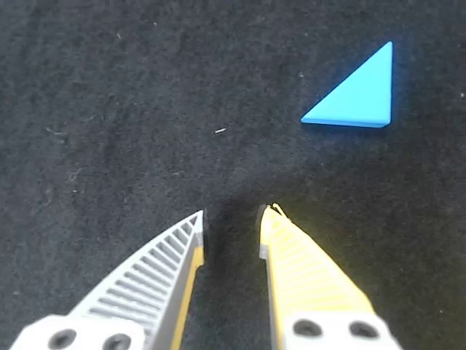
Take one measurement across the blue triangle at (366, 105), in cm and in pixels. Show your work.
True size ≈ 2.4 cm
Endpoints: (344, 79), (384, 126)
Size in the image = sqrt((384 - 344)^2 + (126 - 79)^2) = 62 px
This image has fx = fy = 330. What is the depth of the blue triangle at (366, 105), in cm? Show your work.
Distance = focal length * true size / size in the image = 330 * 2.4 / 62 = 12.8 cm
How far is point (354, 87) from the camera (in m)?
0.129
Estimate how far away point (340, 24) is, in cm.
13.7
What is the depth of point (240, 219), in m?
0.136
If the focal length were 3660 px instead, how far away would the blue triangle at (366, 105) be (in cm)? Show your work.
Distance = focal length * true size / size in the image = 3660 * 2.4 / 62 = 141.7 cm
